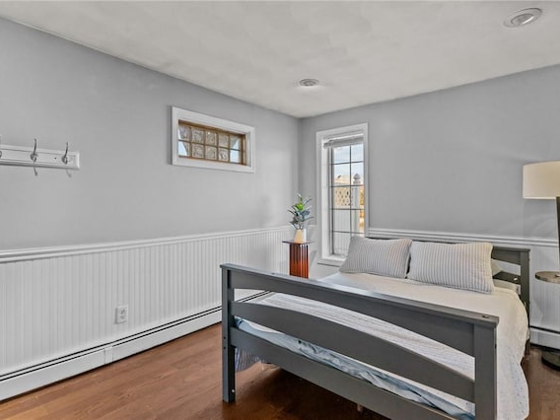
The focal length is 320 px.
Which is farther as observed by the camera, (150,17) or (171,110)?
(171,110)

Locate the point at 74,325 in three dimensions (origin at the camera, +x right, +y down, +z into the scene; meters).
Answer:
(-1.48, 0.84, 2.41)

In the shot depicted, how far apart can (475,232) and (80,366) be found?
3.51 meters

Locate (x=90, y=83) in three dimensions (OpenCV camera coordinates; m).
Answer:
(-1.42, -0.95, 2.50)

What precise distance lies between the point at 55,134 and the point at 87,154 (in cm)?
23

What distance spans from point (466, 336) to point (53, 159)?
2.66 meters

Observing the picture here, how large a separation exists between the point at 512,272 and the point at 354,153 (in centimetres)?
213

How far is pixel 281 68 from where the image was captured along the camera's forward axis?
9.11 feet

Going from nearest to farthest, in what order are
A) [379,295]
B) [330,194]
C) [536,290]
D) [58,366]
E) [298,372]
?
[379,295], [298,372], [58,366], [536,290], [330,194]

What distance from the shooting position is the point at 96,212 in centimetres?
253

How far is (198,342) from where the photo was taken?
115 inches

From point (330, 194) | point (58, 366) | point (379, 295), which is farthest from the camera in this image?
point (330, 194)

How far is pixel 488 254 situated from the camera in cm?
252

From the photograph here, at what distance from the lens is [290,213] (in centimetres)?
428

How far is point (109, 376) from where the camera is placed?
7.85 ft

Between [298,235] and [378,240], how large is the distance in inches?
39.7

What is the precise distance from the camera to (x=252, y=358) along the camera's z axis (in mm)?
2166

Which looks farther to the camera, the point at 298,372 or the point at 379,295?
the point at 298,372

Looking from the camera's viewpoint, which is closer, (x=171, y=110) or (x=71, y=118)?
(x=71, y=118)

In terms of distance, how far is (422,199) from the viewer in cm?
339

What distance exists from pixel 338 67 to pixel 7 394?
3.31 meters

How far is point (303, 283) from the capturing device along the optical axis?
1.72 metres

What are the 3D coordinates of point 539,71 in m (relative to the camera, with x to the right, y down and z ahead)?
(2.23, -1.19, 2.69)
